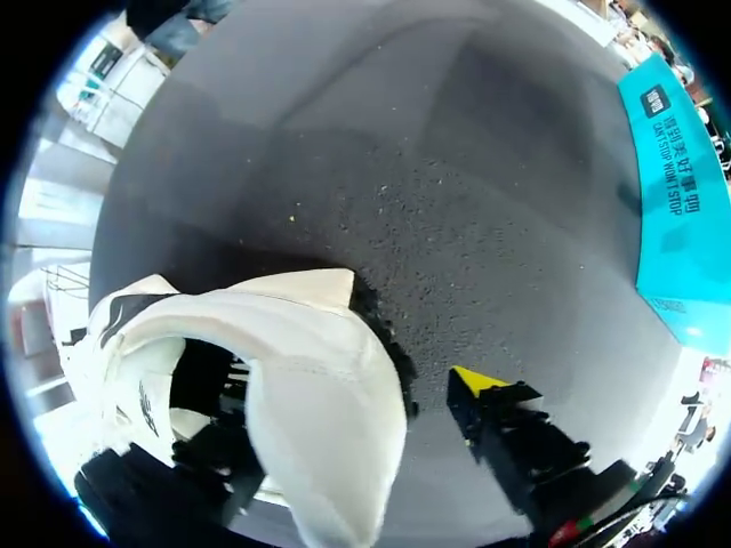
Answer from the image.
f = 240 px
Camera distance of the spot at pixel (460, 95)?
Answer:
13.6 cm
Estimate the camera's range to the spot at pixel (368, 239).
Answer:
13.9 cm
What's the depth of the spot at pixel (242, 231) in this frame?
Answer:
13.8 cm
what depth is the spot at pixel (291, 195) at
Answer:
13.8 cm
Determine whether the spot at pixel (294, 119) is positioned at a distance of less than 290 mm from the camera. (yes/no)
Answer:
Yes
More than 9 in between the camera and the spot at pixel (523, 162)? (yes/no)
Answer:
No
